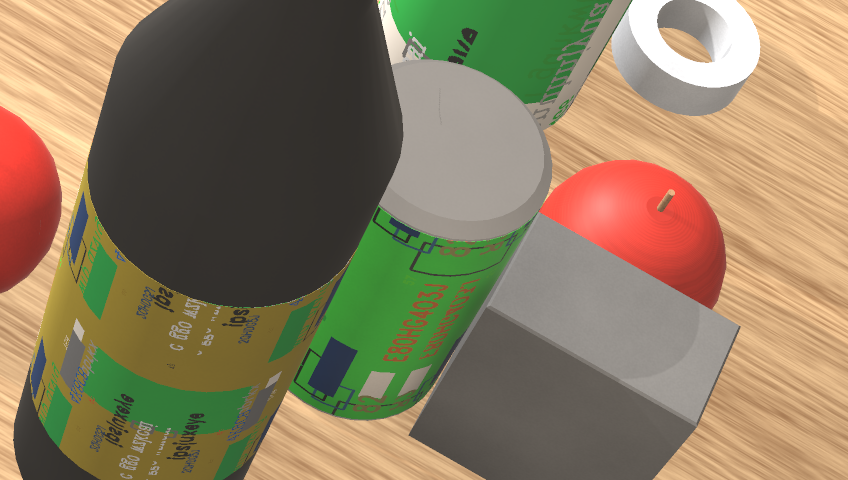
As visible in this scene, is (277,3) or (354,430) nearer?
(277,3)

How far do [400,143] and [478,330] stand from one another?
0.130 metres

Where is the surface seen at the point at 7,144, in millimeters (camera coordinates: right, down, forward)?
(-130, -30, 654)

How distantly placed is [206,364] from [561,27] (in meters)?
0.225

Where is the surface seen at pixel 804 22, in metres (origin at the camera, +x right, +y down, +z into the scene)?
(0.159, -0.091, 0.873)

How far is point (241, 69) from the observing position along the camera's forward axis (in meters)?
0.487

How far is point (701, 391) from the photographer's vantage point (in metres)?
0.646

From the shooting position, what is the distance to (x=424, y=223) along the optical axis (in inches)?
23.96

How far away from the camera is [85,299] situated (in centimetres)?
56.6

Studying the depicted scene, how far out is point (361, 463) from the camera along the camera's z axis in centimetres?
69.8

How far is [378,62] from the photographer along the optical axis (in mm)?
503

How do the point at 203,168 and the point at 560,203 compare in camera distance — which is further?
the point at 560,203

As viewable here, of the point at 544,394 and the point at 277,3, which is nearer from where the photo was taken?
the point at 277,3

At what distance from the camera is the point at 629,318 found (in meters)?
0.653

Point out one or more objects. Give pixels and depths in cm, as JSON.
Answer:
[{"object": "can", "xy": [428, 242], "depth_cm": 61.3}]

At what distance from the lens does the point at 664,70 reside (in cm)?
80.9
